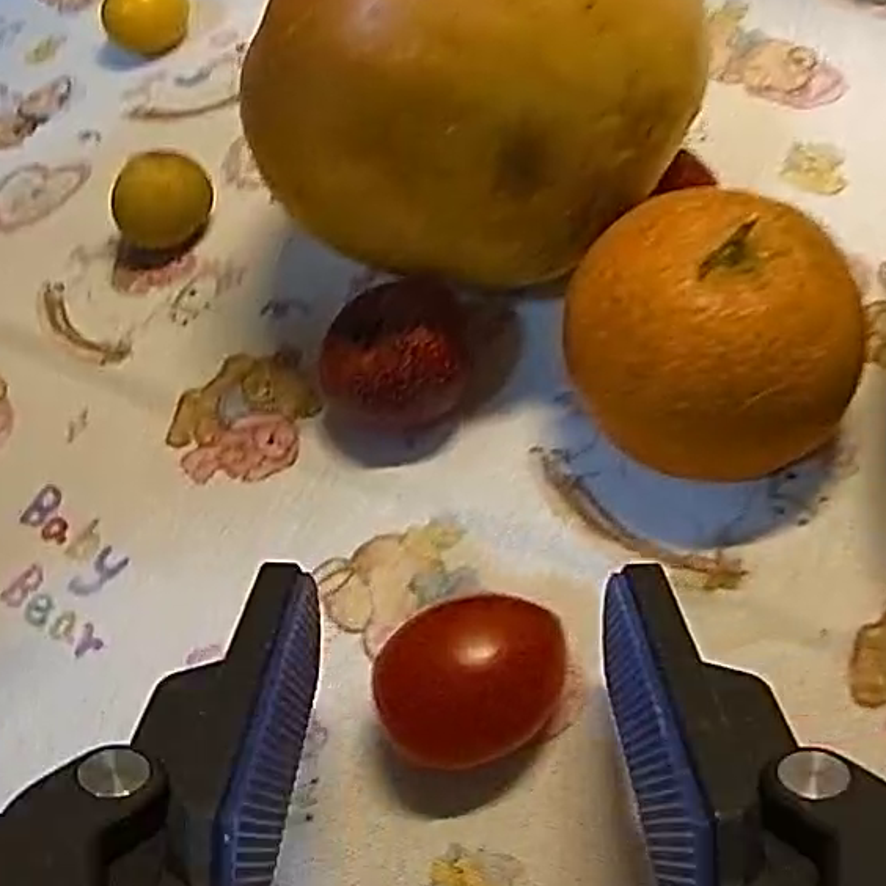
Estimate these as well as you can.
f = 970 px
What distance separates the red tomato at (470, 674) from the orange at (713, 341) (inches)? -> Around 2.3 inches
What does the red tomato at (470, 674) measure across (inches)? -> Around 1.1 inches
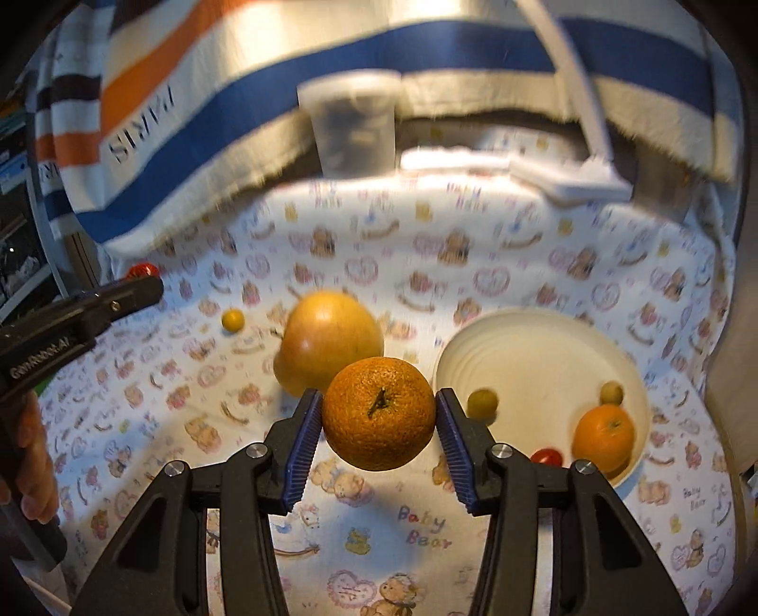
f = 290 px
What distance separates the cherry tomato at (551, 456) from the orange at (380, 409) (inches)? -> Around 5.3 inches
